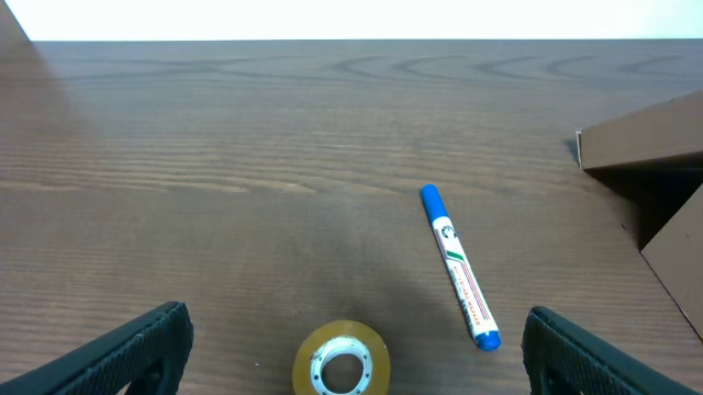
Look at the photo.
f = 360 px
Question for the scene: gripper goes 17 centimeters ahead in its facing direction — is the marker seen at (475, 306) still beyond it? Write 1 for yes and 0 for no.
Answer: 0
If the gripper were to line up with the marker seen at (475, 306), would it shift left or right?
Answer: right
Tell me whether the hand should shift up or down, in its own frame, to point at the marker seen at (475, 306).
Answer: down
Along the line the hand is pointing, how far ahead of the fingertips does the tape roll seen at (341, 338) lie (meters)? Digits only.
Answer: 0.085
